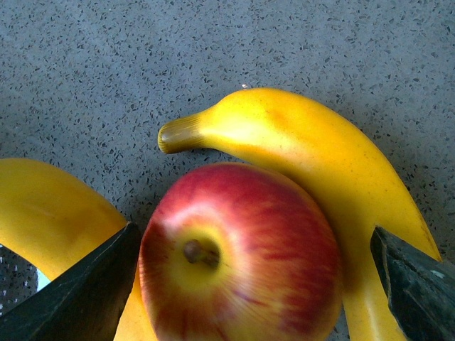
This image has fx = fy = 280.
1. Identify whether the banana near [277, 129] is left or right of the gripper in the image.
right
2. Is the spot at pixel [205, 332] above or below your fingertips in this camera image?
below
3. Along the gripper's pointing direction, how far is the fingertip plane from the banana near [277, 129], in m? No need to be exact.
about 0.04 m
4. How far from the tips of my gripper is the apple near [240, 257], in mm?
about 22 mm
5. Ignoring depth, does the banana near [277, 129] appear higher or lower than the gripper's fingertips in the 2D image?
higher
